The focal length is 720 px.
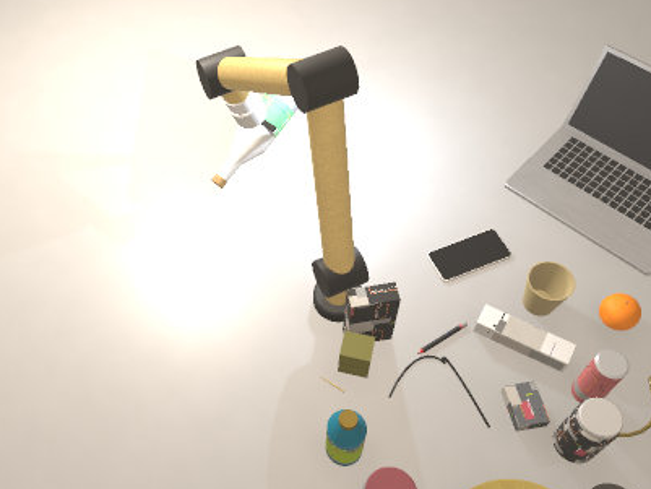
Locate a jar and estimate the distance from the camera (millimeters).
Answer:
(588, 429), 1180 millimeters

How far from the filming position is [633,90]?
1555 millimetres

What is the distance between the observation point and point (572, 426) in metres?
1.217

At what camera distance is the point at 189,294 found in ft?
4.747

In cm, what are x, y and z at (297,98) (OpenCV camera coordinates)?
(-4.2, -21.4, 105.5)

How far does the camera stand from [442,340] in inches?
55.17

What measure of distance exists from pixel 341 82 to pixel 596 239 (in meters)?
0.753

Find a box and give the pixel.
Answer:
(525, 406)

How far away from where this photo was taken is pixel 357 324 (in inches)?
52.05

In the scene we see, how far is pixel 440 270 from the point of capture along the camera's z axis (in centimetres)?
148.4

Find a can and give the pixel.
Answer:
(599, 376)

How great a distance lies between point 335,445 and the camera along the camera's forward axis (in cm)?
119.4

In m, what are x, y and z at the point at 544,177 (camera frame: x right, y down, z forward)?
(0.461, -0.141, 1.610)

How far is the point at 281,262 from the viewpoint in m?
1.494

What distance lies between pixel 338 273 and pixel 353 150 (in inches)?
17.35

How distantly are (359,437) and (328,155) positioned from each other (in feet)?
1.509
